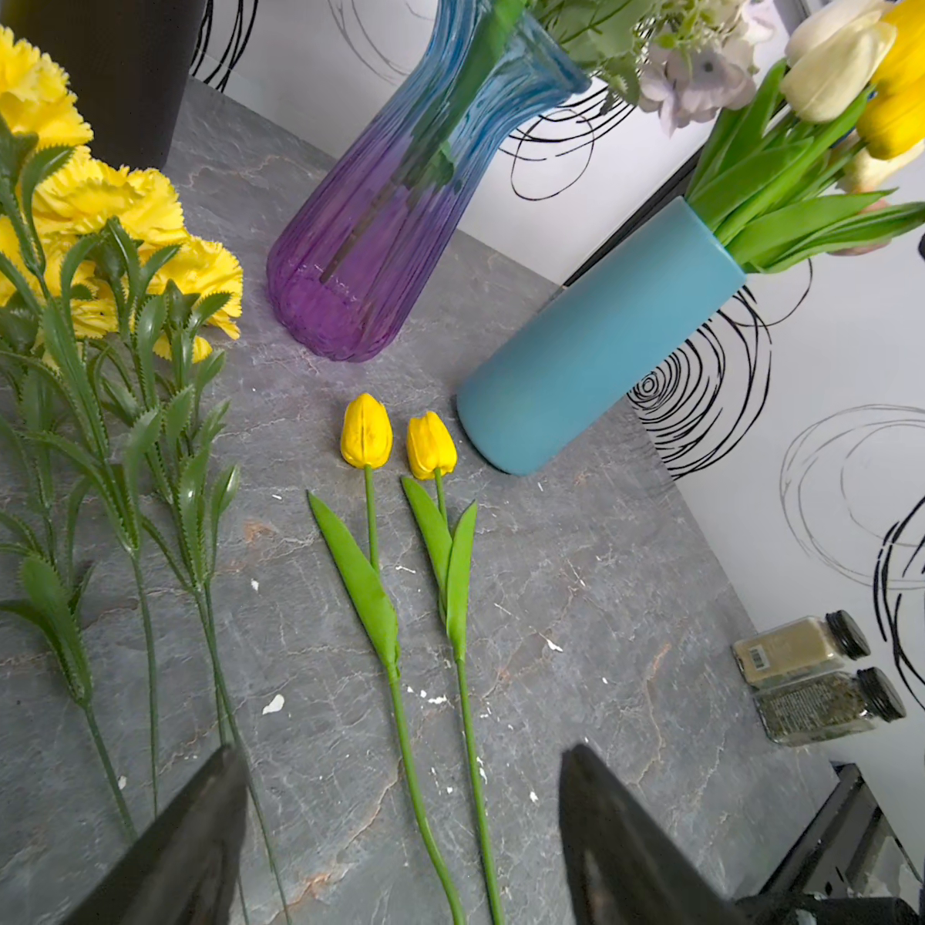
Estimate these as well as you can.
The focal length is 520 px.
Imagine showing someone this image flipped left-to-right; which object would they see farther left, the blue vase near (608, 329) or the purple vase near (357, 252)?
the blue vase
Someone behind the camera has a finger on the blue vase near (608, 329). Should I tell them to slide it right or left to reach the purple vase near (357, 252)?
left
